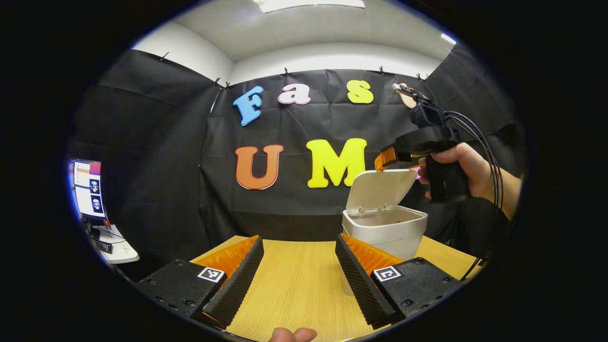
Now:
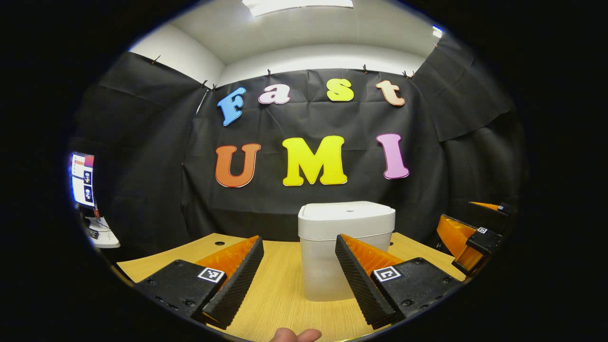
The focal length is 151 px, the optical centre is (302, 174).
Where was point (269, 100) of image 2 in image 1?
[289, 100]
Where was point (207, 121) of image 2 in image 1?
[223, 121]
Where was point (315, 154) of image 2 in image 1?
[339, 156]
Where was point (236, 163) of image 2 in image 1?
[258, 165]
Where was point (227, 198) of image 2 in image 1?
[249, 201]
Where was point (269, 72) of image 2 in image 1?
[286, 71]
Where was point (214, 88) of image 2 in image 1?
[228, 86]
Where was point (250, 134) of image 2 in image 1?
[271, 135]
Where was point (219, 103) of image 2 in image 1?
[235, 102]
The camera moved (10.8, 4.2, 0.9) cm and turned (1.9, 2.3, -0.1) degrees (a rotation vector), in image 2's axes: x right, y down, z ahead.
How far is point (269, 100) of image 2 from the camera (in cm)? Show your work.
In image 1: (289, 100)
Lens distortion: too large to triangulate
Estimated depth ≈ 95.6 cm
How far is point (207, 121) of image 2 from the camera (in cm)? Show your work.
In image 1: (223, 121)
Lens distortion: too large to triangulate
Estimated depth ≈ 94.9 cm
